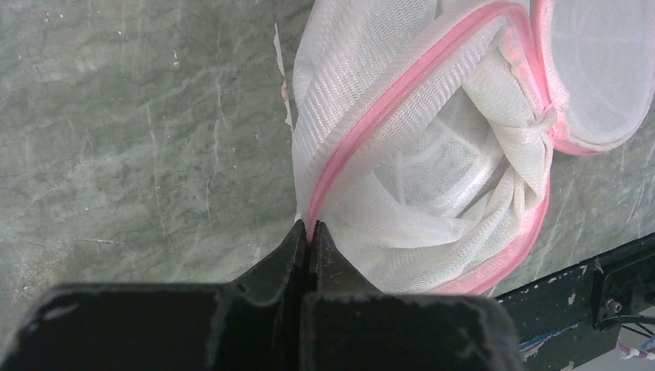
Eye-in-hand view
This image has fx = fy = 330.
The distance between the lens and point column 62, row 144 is 14.6 centimetres.
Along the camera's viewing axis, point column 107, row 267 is 16.6 centimetres out.
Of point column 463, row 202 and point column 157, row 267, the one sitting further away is point column 463, row 202.
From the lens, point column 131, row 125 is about 15.3 centimetres away.
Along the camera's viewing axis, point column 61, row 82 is 14.0 centimetres out.
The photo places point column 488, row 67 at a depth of 15.8 centimetres.
